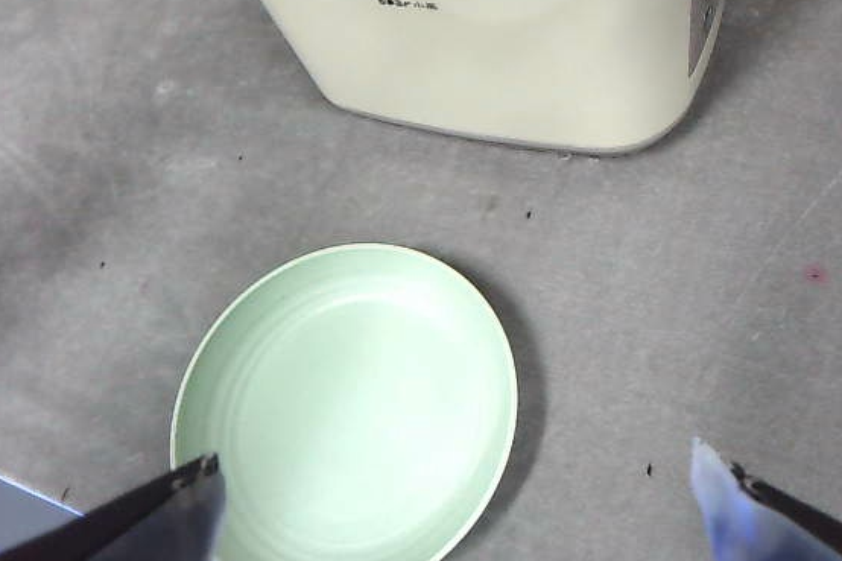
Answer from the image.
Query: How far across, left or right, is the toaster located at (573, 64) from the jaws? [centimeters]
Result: right by 5.2
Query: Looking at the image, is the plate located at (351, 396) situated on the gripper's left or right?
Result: left
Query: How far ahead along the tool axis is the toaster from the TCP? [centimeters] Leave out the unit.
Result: 24.1
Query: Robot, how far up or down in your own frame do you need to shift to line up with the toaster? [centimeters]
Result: up by 7.6
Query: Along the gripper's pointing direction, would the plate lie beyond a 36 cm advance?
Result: No.
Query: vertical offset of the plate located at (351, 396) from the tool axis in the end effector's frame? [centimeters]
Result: down by 9.9
